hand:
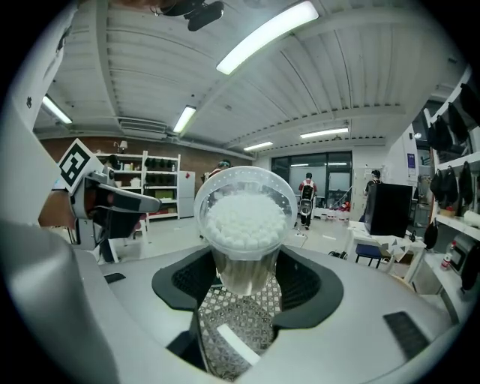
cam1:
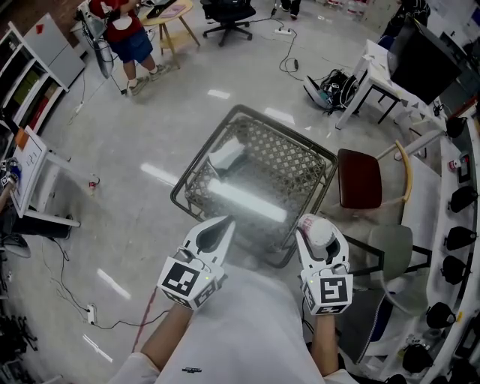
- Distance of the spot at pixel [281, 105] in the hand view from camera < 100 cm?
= No.
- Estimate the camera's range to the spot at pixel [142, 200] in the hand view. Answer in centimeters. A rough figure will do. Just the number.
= 14
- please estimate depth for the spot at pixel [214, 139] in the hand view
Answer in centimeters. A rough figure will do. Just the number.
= 421
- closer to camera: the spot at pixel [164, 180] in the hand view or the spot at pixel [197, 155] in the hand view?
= spot at pixel [164, 180] in the hand view
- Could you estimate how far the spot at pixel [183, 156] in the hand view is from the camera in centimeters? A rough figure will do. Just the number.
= 374
